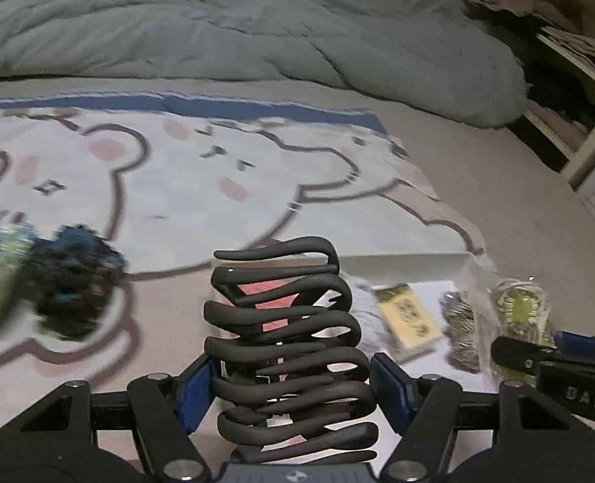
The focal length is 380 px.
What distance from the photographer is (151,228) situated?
372 mm

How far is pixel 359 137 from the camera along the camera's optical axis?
0.625m

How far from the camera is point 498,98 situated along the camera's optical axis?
38.56 inches

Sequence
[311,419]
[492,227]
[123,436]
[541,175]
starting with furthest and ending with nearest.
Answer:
[541,175] > [492,227] > [123,436] > [311,419]

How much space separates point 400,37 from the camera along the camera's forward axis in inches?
36.18

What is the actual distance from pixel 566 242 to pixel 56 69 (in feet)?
3.644

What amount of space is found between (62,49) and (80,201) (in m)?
0.380

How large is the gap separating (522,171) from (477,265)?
63.7 cm

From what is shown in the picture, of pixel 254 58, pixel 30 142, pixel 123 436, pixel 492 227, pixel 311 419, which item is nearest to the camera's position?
pixel 311 419

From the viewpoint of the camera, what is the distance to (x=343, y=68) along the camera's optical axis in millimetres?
790

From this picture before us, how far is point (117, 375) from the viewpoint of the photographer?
0.258 metres

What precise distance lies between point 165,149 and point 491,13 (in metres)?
1.318

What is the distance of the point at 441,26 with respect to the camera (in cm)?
100.0

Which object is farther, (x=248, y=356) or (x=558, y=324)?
(x=558, y=324)

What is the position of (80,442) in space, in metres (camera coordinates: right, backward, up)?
(-0.045, -0.060, -0.040)

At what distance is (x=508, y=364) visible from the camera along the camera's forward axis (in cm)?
17.2

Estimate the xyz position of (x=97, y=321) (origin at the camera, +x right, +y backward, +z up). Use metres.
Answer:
(-0.168, -0.282, -0.065)

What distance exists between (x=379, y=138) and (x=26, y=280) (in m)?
0.577

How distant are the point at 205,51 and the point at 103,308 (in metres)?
0.553

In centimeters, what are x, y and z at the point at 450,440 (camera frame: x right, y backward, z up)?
(3.3, -6.8, -4.2)

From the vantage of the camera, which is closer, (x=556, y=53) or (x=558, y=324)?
(x=558, y=324)

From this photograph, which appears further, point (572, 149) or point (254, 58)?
point (572, 149)

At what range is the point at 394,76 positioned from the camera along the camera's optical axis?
0.839 meters
